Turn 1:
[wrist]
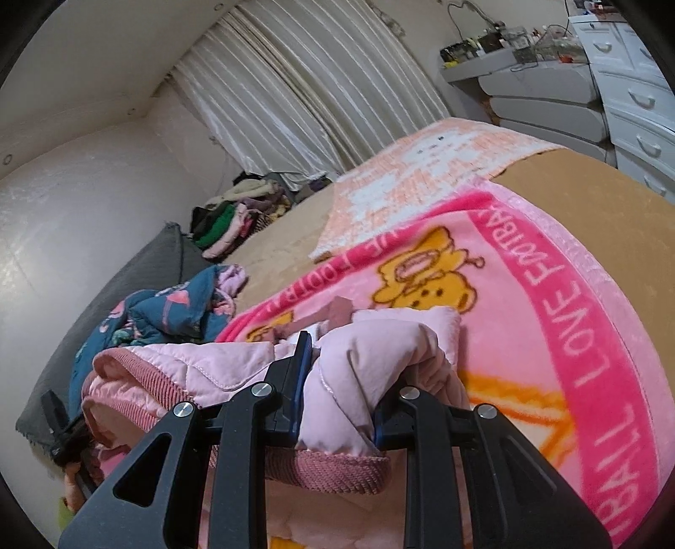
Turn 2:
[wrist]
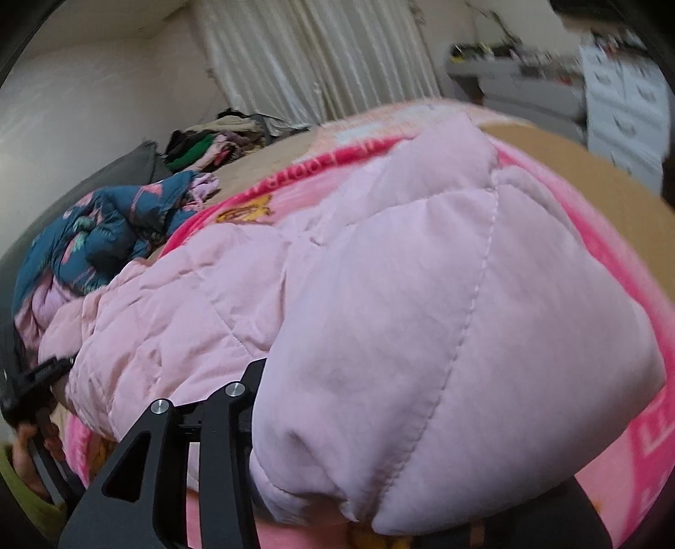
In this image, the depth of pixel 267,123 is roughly 2.3 m.
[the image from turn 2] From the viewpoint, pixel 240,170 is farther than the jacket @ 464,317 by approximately 1.2 m.
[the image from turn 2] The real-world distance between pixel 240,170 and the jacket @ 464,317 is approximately 1.5 m.
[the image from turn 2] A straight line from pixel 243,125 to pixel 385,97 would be 1.4 m long.
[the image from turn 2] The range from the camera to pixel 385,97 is 2.2 m.
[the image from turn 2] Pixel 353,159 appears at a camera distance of 0.6 m.
